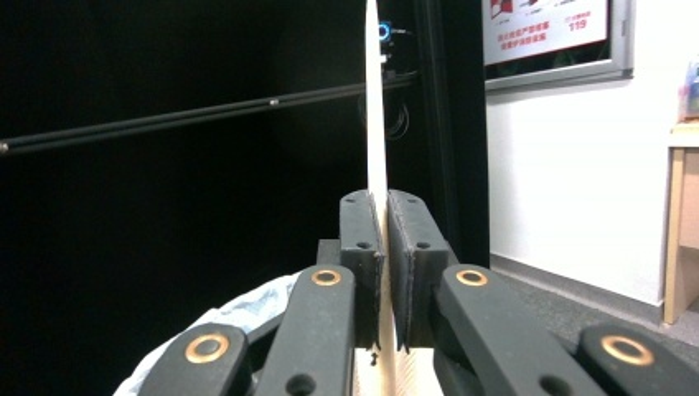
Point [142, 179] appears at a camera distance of 1111mm.
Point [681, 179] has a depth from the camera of 1159mm.
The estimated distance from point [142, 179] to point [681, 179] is 1727mm.
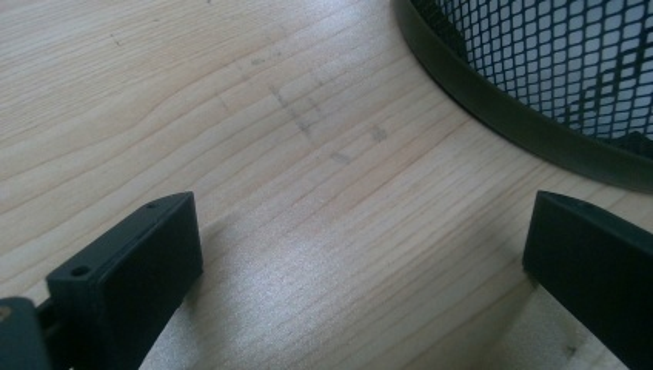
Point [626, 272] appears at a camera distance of 62mm.
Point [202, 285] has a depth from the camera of 102mm.
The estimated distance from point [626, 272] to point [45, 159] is 171mm.
